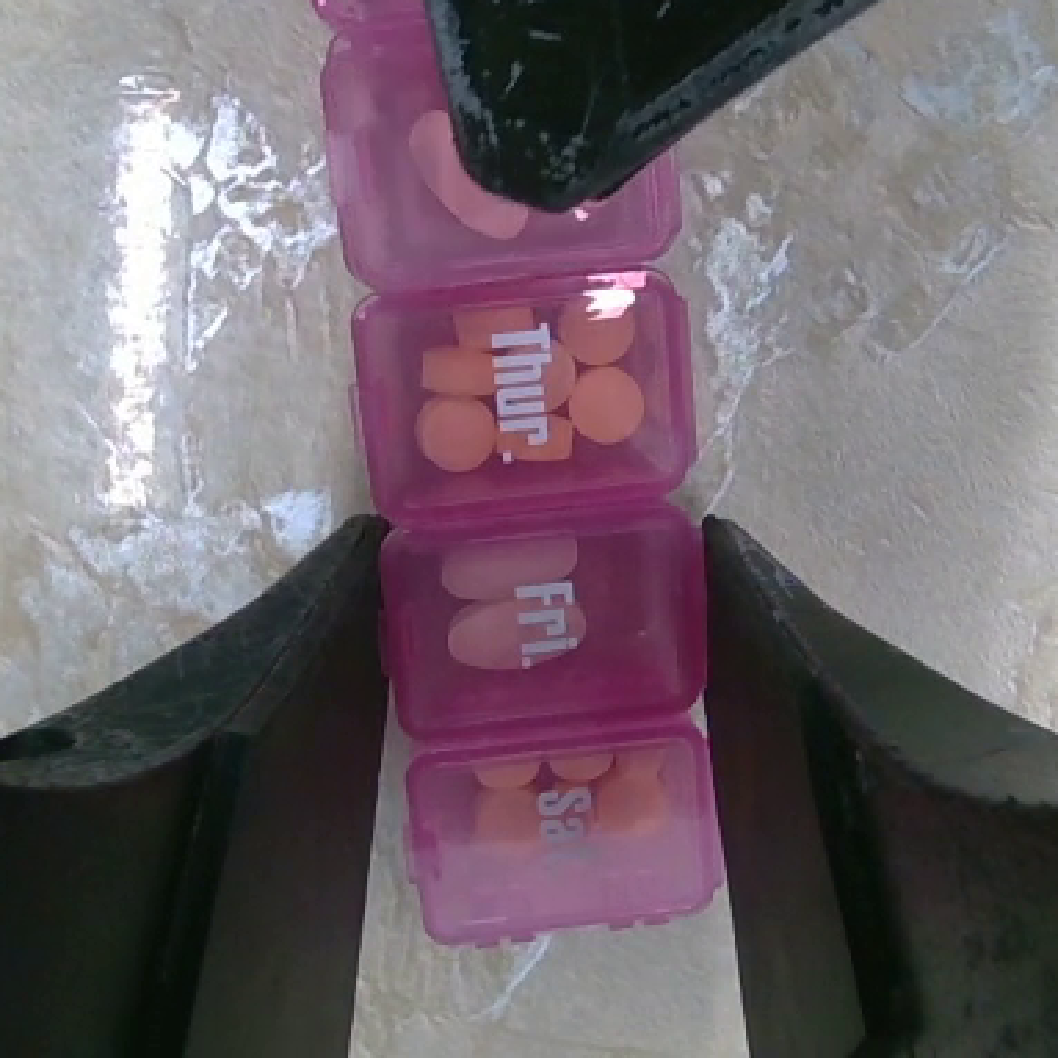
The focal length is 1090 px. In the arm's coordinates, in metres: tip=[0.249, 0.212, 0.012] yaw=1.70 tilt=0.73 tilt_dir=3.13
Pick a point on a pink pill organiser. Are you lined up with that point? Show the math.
Pink pill organiser: at (545, 642)
Going straight down, the gripper lands at: (547, 542)
Error right in the image ≈ -0.002 m
Error up in the image ≈ -0.009 m
Image right, in the arm's axes = (cos(yaw), sin(yaw)) = (cos(1.70), sin(1.70)) = (-0.129, 0.992)
Image up, in the arm's axes = (-sin(yaw), cos(yaw)) = (-0.992, -0.129)
Move = error right × image right + error up × image up = -0.002 × (-0.129, 0.992) + (-0.009) × (-0.992, -0.129) = (0.009, -0.001) m
New position = tip + move = (0.249, 0.212) + (0.009, -0.001) = (0.258, 0.211) m
Length of the move = √(0.009² + (-0.001)²) = 0.009 m
Lined up (within 0.02 m)? 0.009 < 0.02, so yes
